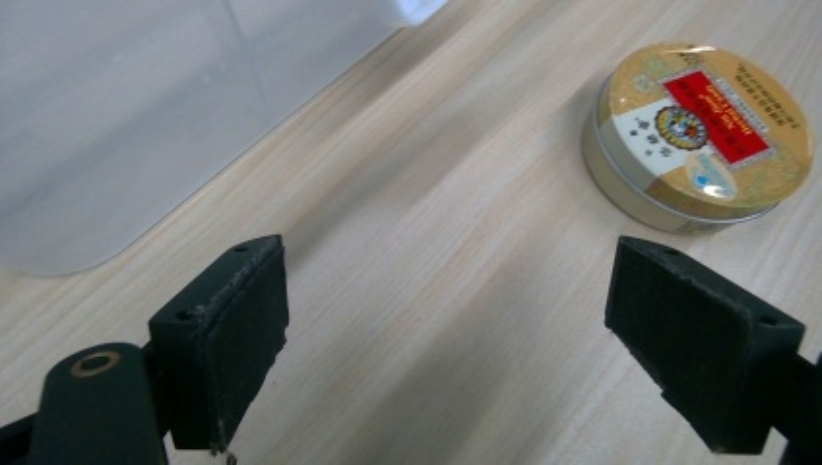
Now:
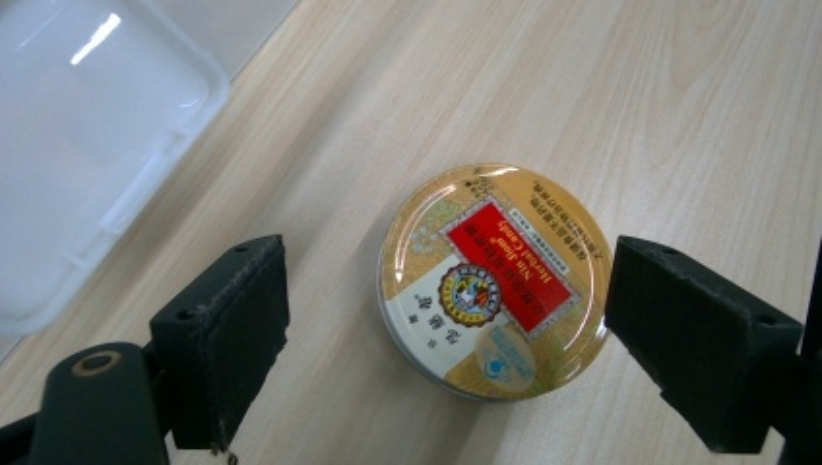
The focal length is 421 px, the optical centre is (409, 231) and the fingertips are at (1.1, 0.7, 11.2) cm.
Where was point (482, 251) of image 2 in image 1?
[692, 101]
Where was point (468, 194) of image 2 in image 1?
[681, 61]
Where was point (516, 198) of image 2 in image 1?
[723, 72]
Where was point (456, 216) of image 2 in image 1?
[671, 73]
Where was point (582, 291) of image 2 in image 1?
[780, 147]
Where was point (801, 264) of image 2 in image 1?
out of view
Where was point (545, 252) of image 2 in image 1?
[747, 114]
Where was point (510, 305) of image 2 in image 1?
[716, 142]
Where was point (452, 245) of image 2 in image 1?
[667, 92]
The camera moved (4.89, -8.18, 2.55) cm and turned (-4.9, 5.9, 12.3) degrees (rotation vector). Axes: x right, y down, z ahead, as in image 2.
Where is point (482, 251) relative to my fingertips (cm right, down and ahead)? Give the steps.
Match in image 1: (692, 101)
Lens distortion: small
With the camera's turn undone = (692, 101) rotated by (4.9, -5.9, -12.3) degrees = (606, 17)
Shift in y = 17 − 251 = -234 px
Pixels from centre = 17 − 231 = -214 px
Depth = (focal length × move down − pixels from centre × move ahead) ÷ shift = (421 × (-8.18) − (-214) × 2.55) ÷ (-234) = (-3443.78 − (-545.7)) ÷ (-234) = -2898.08 ÷ (-234) = 12.4 cm
Right of the camera = (x − centre x) × depth ÷ focal length = (482 − 409) × 12.4 ÷ 421 = 2.2 cm
Down from the camera = (y − centre y) × depth ÷ focal length = (251 − 231) × 12.4 ÷ 421 = 0.6 cm
Offset = (right, down, depth) − fingertips = (2.2, 0.6, 12.4) − (1.1, 0.7, 11.2) = (1.1, -0.1, 1.2) cm
Is that point where the fingertips would close? maybe
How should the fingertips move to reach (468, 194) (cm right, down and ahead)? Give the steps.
Match in image 1: (681, 61)
Lens distortion: small
With the camera's turn undone = (681, 61) rotated by (4.9, -5.9, -12.3) degrees = (589, -21)
Shift in y = -21 − 194 = -215 px
Pixels from centre = -21 − 231 = -252 px
Depth = (focal length × move down − pixels from centre × move ahead) ÷ shift = (421 × (-8.18) − (-252) × 2.55) ÷ (-215) = (-3443.78 − (-642.6)) ÷ (-215) = -2801.18 ÷ (-215) = 13.0 cm
Right of the camera = (x − centre x) × depth ÷ focal length = (468 − 409) × 13.0 ÷ 421 = 1.8 cm
Down from the camera = (y − centre y) × depth ÷ focal length = (194 − 231) × 13.0 ÷ 421 = -1.1 cm
Offset = (right, down, depth) − fingertips = (1.8, -1.1, 13.0) − (1.1, 0.7, 11.2) = (0.7, -1.8, 1.8) cm
Is that point where the fingertips would close? no
